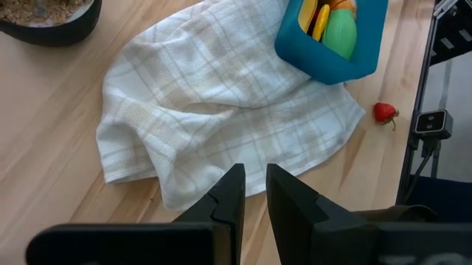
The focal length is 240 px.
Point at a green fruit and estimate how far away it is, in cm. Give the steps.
Location: (340, 36)
Opposite edges: (326, 27), (356, 37)
Apparent span = √((356 - 326)² + (37 - 27)²) = 32 px
Physical span ≈ 4.4 cm
Distance = focal length × physical span / apparent span = 240 × 4.4 / 32 = 33.0 cm
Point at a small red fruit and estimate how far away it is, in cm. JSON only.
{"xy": [386, 112], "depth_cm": 40.1}
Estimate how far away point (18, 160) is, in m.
0.21
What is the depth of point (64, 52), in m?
0.24
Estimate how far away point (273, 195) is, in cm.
9.2
